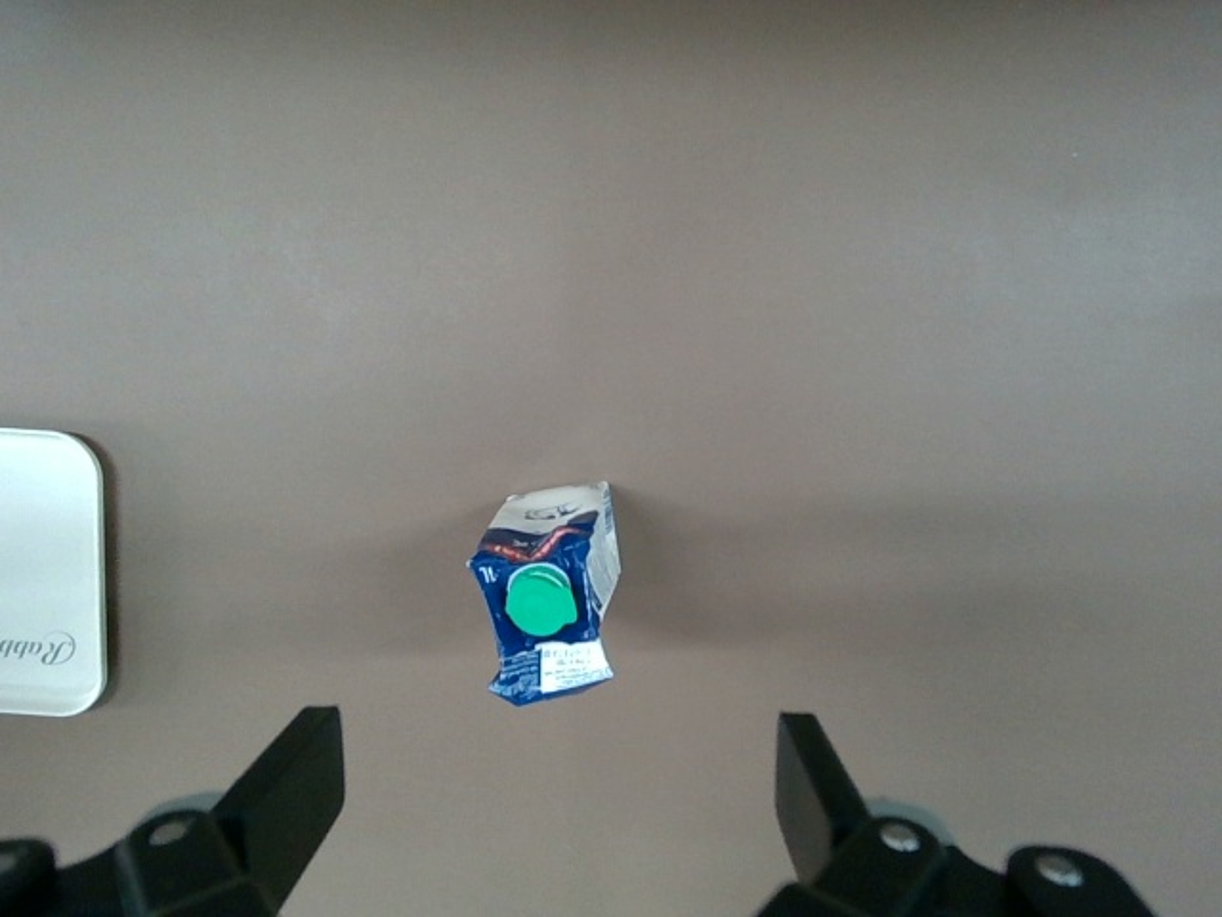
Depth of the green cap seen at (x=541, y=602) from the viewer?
approx. 34.9 centimetres
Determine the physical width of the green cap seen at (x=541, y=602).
approx. 3.3 centimetres
